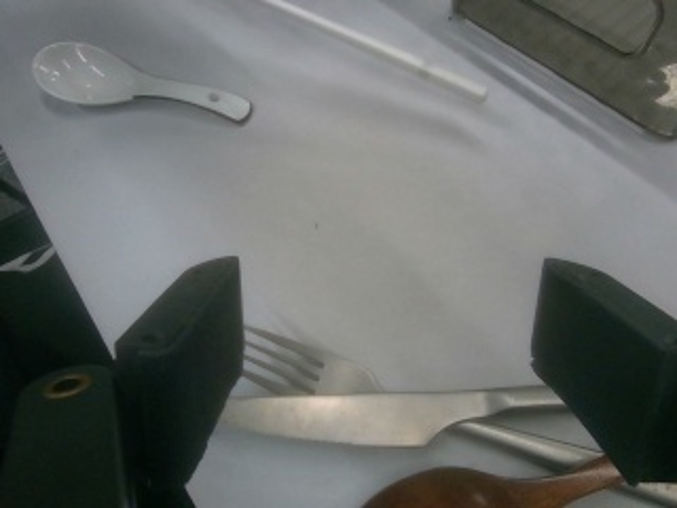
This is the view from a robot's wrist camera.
The brown wooden handle located at <491, 487>: more than 3 in from the lens or not?
Answer:
Yes
The steel table knife located at <375, 415>: more than 3 in from the lens or not?
Answer:
Yes
The steel fork located at <295, 371>: more than 10 in from the lens or not?
Answer:
No
Point <278, 312>: more than 20 in from the lens or not?
Answer:
No
Point <631, 144>: more than 4 in from the lens or not?
Answer:
Yes
Point <642, 392>: more than 2 in from the lens or not?
Answer:
Yes
